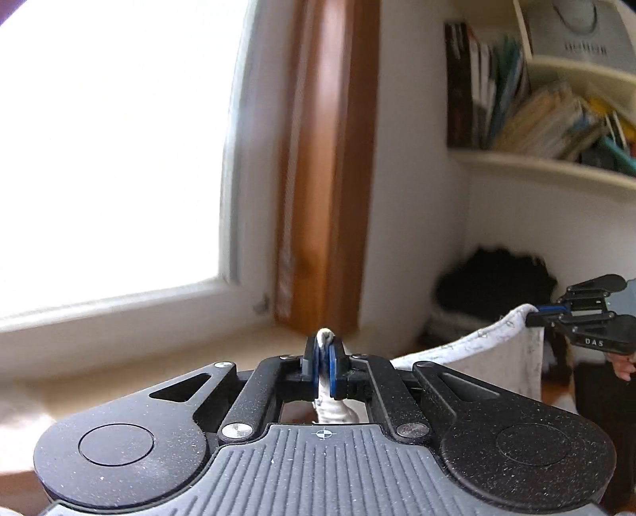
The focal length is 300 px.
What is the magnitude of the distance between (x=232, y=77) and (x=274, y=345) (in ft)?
1.19

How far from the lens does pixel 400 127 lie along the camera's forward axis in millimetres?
466

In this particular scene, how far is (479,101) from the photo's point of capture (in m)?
0.56

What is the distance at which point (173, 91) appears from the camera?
290 millimetres

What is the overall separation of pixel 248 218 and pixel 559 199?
31.24 inches

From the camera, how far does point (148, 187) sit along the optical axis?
303 mm

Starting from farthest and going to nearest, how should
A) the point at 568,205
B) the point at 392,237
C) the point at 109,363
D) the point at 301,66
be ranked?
the point at 568,205 > the point at 392,237 > the point at 301,66 > the point at 109,363

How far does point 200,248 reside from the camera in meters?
0.37

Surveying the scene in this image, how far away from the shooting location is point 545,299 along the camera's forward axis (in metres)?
0.58

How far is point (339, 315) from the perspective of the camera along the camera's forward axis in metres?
0.40

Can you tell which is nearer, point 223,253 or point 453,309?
point 223,253

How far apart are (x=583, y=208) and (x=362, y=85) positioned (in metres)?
0.70

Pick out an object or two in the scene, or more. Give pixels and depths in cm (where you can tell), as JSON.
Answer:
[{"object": "brown wooden post", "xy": [326, 166], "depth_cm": 35.9}, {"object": "bright window", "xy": [107, 150]}, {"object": "shelf", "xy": [557, 168], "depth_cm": 47.6}]

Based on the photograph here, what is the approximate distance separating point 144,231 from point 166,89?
0.587 feet

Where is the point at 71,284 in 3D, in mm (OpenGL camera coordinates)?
(-282, -14, -243)

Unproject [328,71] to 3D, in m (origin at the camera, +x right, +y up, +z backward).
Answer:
(0.002, 0.262, -0.333)

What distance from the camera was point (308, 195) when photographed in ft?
1.25

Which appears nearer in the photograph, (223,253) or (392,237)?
(223,253)
